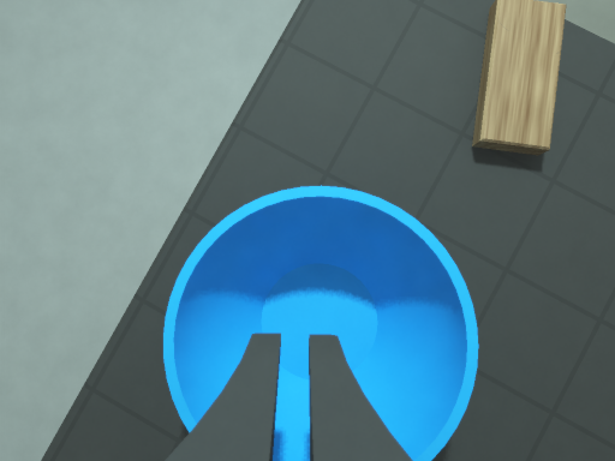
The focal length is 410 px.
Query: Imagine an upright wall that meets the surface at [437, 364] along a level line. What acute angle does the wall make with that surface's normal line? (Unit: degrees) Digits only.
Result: 65
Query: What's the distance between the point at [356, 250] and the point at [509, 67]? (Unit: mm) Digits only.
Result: 87
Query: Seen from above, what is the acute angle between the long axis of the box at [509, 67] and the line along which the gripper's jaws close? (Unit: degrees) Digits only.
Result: 83
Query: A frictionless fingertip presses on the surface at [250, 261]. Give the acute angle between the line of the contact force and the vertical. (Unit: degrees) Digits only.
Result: 56
